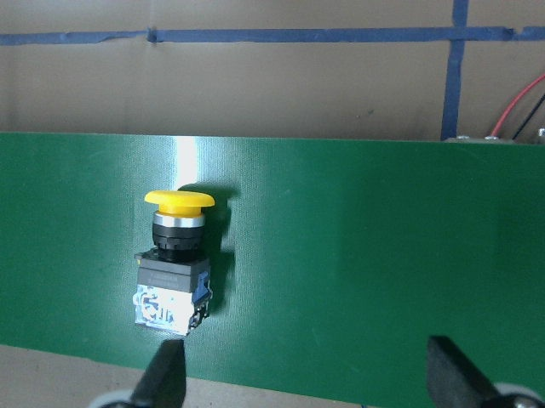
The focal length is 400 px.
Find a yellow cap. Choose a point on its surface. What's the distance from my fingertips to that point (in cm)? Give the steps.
Where the fingertips would meet: at (303, 346), depth ≈ 16.0 cm
Yellow cap: at (184, 204), depth ≈ 22.8 cm
Forward = object depth - fingertip depth = 22.8 - 16.0 = 6.8 cm
Right of the fingertips ≈ -6.4 cm
Down from the fingertips ≈ -5.7 cm
Distance = sqrt(forward^2 + right^2 + down^2) = sqrt(6.8^2 + (-6.4)^2 + (-5.7)^2) = 10.9 cm
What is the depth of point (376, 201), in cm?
22.6
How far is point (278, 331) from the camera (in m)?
0.237
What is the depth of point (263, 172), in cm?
23.9
